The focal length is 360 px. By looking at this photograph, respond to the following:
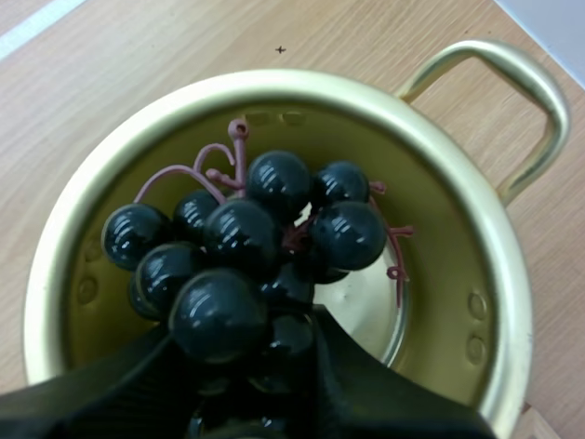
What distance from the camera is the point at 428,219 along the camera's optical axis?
13.8 cm

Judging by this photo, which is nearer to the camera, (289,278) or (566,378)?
(289,278)

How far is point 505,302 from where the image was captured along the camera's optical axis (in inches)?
4.41

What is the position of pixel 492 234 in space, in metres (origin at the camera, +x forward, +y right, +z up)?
(0.115, 0.064, -0.005)

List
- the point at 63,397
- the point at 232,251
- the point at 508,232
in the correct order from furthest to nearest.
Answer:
the point at 508,232, the point at 232,251, the point at 63,397

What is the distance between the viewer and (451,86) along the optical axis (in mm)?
202

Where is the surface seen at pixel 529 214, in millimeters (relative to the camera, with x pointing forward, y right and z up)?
(190, 127, 3)

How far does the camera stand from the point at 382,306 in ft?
0.596

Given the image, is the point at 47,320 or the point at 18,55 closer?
the point at 47,320

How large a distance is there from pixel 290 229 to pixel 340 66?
0.136 m

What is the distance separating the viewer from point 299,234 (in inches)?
4.17

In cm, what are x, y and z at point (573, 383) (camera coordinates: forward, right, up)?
(17.6, 14.0, -8.2)

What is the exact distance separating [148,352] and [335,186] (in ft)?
0.210

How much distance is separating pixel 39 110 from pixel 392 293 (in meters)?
0.218

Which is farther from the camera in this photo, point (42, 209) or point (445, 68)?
point (42, 209)

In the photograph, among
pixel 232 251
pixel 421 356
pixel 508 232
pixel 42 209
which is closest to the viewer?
pixel 232 251

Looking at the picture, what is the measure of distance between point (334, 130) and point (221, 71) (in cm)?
10.2

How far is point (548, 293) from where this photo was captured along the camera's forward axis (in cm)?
18.3

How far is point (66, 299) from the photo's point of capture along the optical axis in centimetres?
12.0

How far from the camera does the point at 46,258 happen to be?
120 millimetres

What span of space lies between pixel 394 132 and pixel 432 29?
12.5cm

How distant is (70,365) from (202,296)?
0.072 metres

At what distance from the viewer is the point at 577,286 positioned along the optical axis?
183 millimetres
